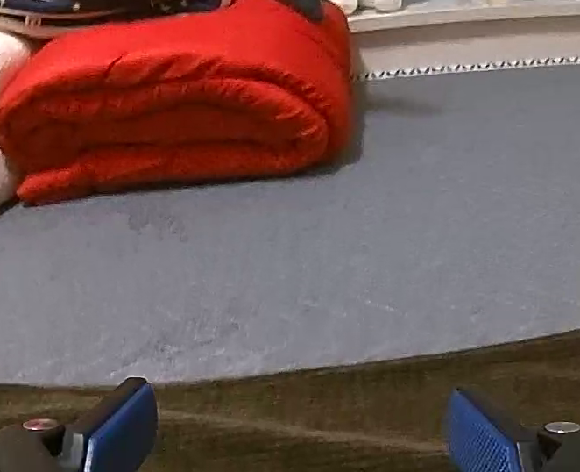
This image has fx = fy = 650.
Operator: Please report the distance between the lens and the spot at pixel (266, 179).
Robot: It's roughly 105.2 centimetres from the lens.
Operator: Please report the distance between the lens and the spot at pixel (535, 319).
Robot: It's roughly 59.7 centimetres from the lens.
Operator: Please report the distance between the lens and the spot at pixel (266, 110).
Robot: It's roughly 98.3 centimetres from the lens.
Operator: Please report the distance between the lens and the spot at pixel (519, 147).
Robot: It's roughly 98.9 centimetres from the lens.
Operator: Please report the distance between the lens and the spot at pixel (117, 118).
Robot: It's roughly 104.9 centimetres from the lens.
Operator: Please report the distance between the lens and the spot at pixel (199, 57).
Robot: It's roughly 96.3 centimetres from the lens.
